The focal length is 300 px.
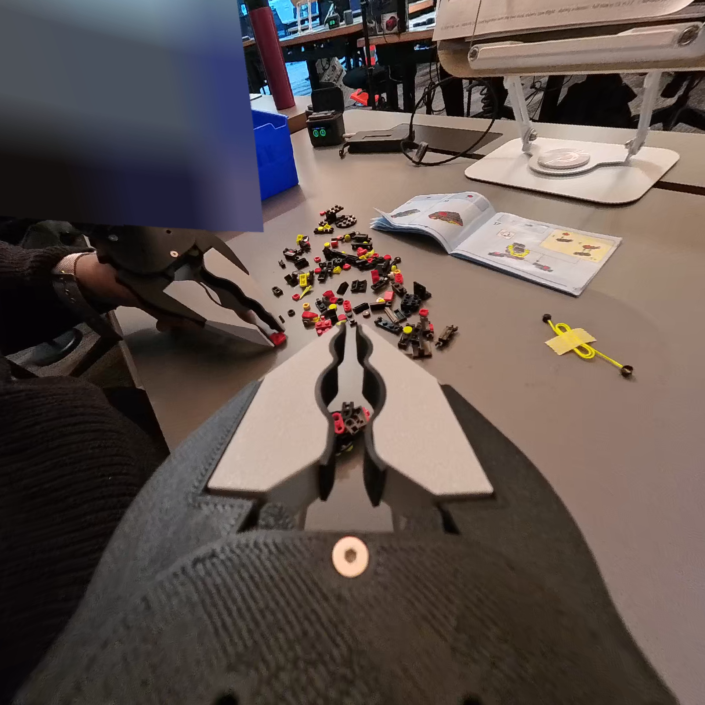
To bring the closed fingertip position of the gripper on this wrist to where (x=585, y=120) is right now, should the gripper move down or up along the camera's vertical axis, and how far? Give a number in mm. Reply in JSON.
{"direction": "up", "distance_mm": 1229}

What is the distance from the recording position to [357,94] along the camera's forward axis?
2.923 metres

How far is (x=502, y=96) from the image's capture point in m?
1.780

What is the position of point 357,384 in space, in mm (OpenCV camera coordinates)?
(5, 27, 251)

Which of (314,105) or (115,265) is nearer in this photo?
(115,265)

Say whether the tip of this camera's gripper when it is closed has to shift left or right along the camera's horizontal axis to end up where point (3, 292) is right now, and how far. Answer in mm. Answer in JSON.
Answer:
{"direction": "left", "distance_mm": 308}

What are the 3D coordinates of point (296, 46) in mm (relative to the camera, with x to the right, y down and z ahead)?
(-446, -2457, 2372)

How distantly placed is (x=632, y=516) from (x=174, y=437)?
0.317m

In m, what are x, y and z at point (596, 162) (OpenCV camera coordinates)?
(0.329, -0.256, 0.398)

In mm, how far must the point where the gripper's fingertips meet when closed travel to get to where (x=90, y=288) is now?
272

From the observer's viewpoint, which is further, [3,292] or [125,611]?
[3,292]

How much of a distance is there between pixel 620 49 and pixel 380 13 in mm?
2144

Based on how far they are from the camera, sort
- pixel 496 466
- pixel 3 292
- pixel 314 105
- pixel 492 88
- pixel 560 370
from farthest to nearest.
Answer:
pixel 492 88
pixel 314 105
pixel 3 292
pixel 560 370
pixel 496 466

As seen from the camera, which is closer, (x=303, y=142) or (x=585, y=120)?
(x=303, y=142)

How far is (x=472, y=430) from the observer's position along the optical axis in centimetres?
7.9

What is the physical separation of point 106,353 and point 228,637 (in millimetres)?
1768

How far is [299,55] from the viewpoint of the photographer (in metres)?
2.347

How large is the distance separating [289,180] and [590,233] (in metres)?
0.477

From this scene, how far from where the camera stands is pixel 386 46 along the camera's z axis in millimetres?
1831

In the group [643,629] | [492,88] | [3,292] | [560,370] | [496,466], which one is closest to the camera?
[496,466]

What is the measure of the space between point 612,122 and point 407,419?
2351 millimetres

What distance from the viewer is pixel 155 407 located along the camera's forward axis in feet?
0.902

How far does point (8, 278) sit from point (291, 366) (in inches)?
13.05

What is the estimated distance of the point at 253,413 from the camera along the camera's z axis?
0.273 ft

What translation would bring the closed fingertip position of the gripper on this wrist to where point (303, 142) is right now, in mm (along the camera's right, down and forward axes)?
(-120, -501, 574)

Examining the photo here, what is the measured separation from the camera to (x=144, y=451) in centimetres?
22.0

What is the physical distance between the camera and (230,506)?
61 mm
